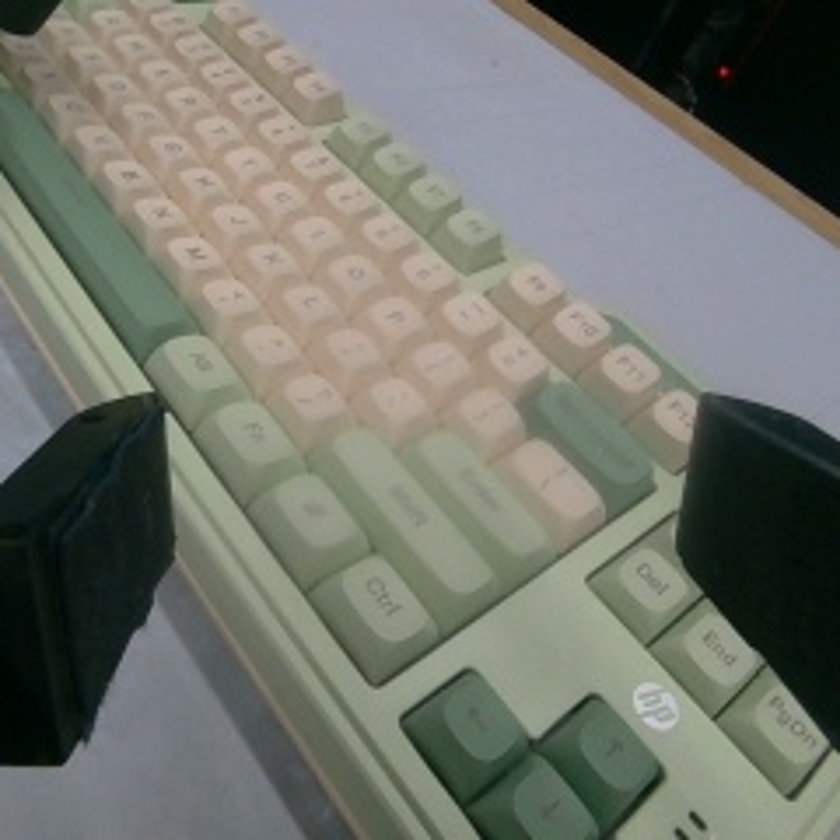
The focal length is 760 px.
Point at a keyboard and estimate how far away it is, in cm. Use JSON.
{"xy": [432, 418], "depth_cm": 18.9}
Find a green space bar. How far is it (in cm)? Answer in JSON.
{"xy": [138, 302], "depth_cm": 18.9}
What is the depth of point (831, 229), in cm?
44.5
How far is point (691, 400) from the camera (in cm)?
20.5
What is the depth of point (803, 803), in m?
0.15
